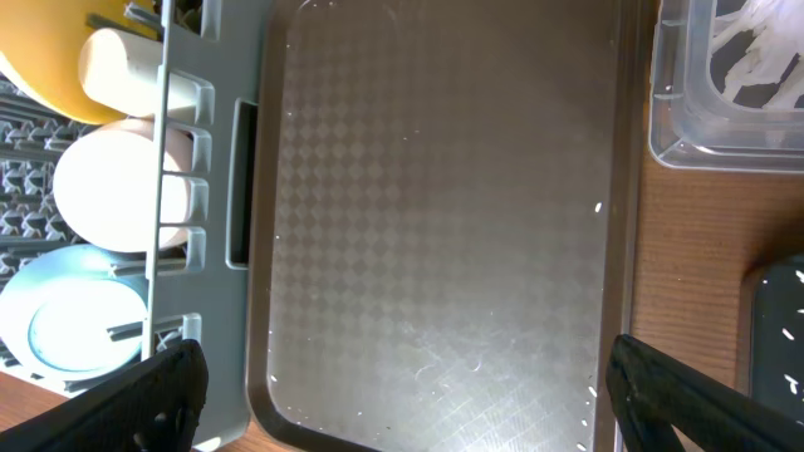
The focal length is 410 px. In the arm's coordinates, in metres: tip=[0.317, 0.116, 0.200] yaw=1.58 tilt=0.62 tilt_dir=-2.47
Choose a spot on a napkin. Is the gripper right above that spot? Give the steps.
Napkin: pixel (754, 50)
Where the gripper would land: (520, 288)
Gap right in the picture ≈ 0.126 m
Gap up in the picture ≈ 0.135 m
Picture right, in the arm's axes = (cos(yaw), sin(yaw)) = (cos(1.58), sin(1.58)) = (-0.009, 1.000)
Picture up, in the arm's axes = (-sin(yaw), cos(yaw)) = (-1.000, -0.009)
Move = gap right × picture right + gap up × picture up = 0.126 × (-0.009, 1.000) + 0.135 × (-1.000, -0.009) = (-0.136, 0.125) m
Goal = tip + move = (0.317, 0.116) + (-0.136, 0.125) = (0.181, 0.241) m
Distance to move = √((-0.136)² + 0.125²) = 0.185 m
Lined up (within 0.02 m)? 0.185 ≥ 0.02, so no
